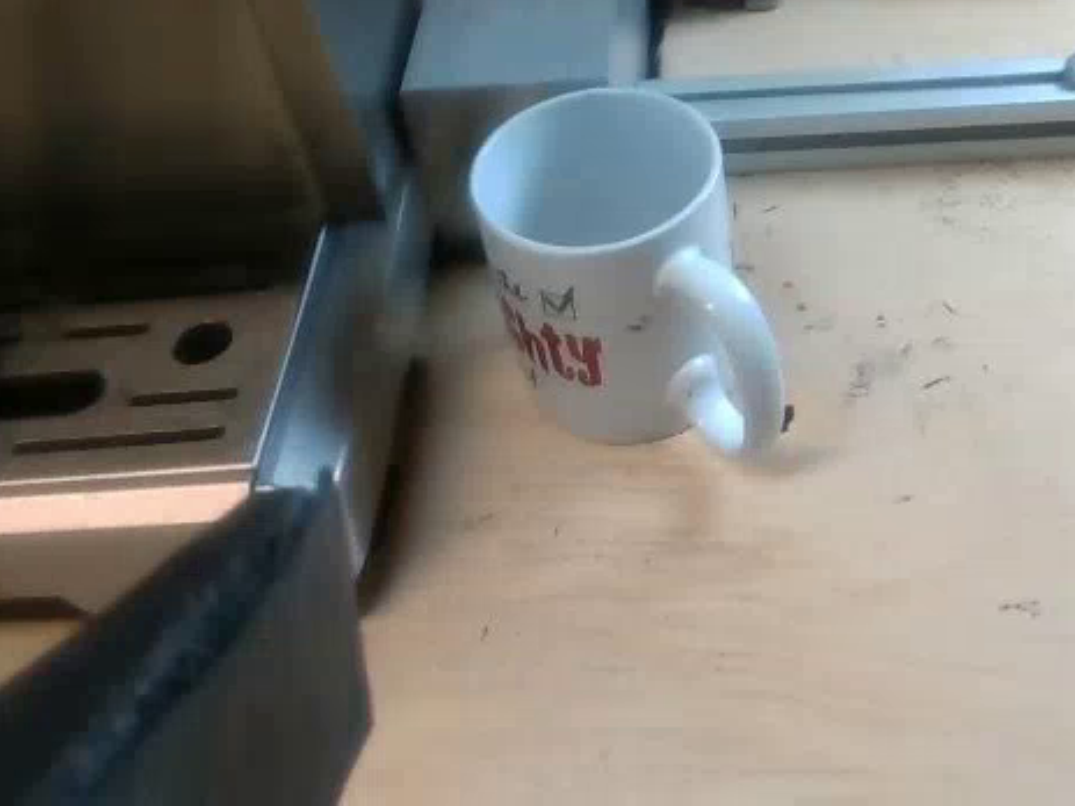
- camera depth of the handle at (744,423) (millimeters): 447
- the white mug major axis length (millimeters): 120
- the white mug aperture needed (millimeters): 76
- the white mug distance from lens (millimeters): 448
